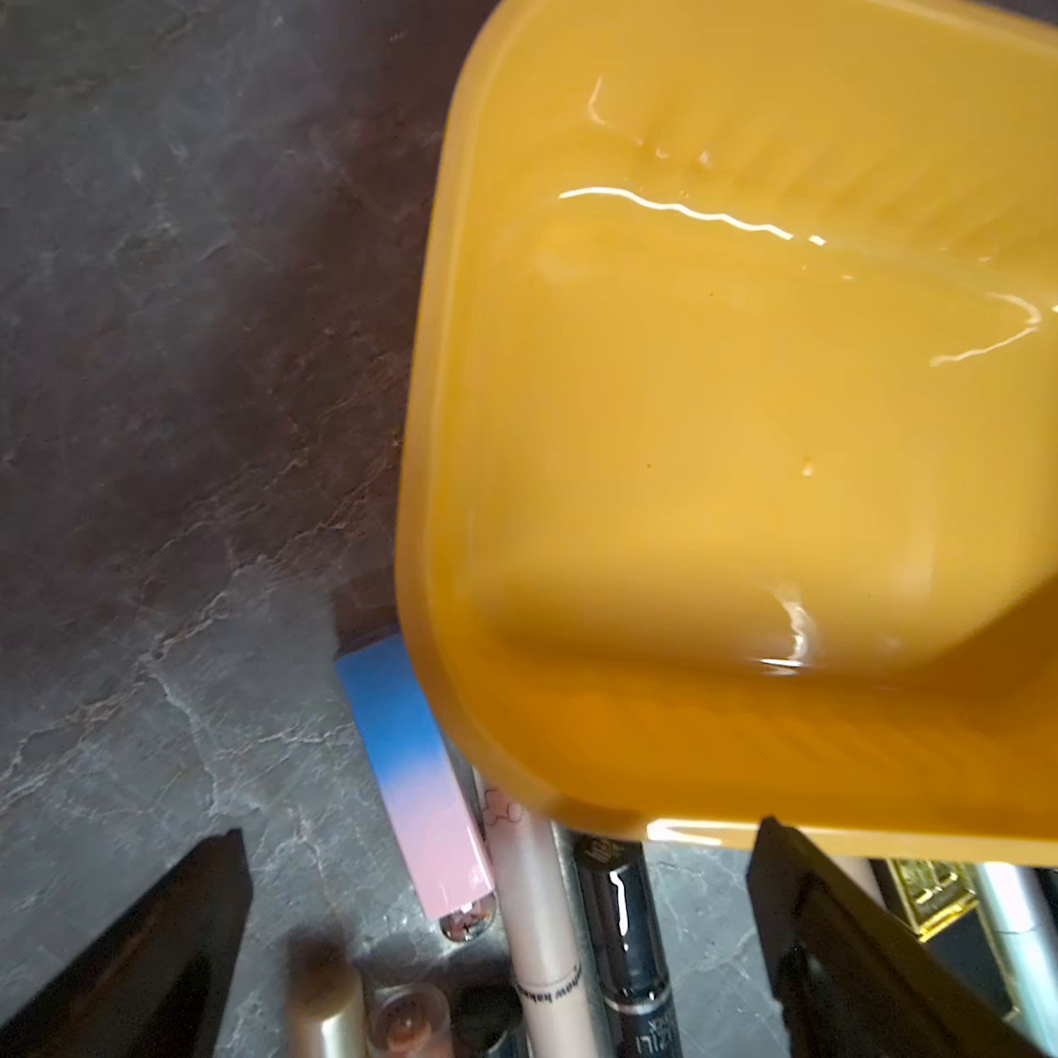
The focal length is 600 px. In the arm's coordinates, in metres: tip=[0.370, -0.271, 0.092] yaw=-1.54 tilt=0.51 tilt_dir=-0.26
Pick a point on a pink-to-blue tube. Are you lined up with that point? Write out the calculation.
Pink-to-blue tube: pixel (416, 778)
Going straight down, the gripper lands at: (458, 715)
Gap right in the image ≈ -0.012 m
Gap up in the image ≈ -0.010 m
Image right, in the arm's axes = (cos(yaw), sin(yaw)) = (cos(-1.54), sin(-1.54)) = (0.031, -1.000)
Image up, in the arm's axes = (-sin(yaw), cos(yaw)) = (1.000, 0.031)
Move = gap right × image right + gap up × image up = -0.012 × (0.031, -1.000) + (-0.010) × (1.000, 0.031) = (-0.010, 0.012) m
Goal = tip + move = (0.370, -0.271) + (-0.010, 0.012) = (0.360, -0.259) m
Distance to move = √((-0.010)² + 0.012²) = 0.016 m
Lined up (within 0.02 m)? 0.016 < 0.02, so yes
